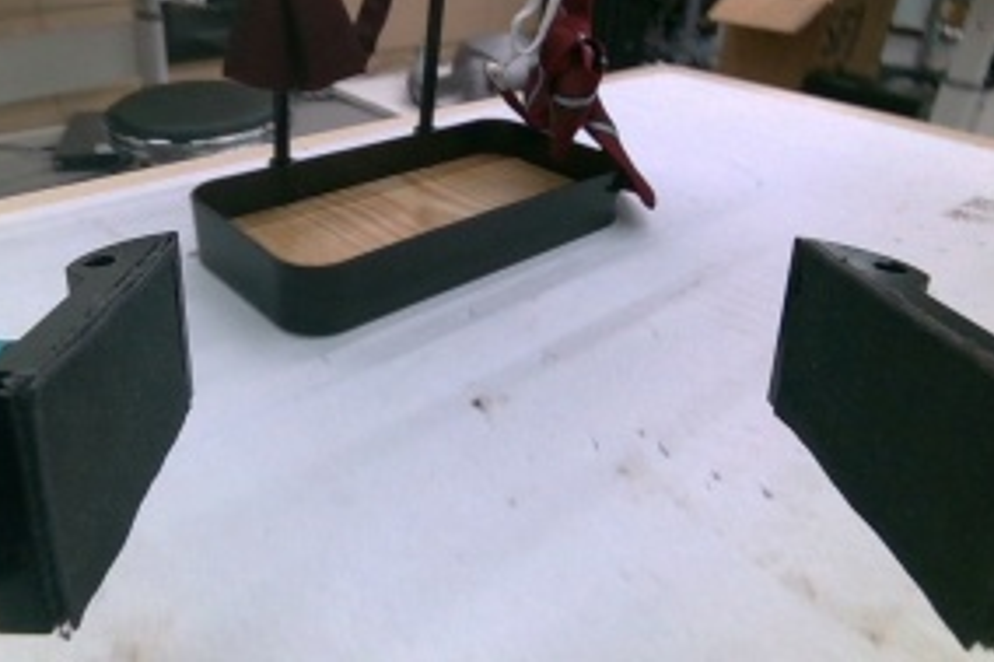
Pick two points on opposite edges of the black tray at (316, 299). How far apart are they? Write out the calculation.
Physical span: about 19.3 cm
Opposite edges: (214, 270), (617, 179)
Span in pixels = sqrt((617 - 214)^2 + (270 - 179)^2) = 413 px
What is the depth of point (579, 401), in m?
0.26
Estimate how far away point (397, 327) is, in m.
0.29
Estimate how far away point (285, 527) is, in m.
0.20
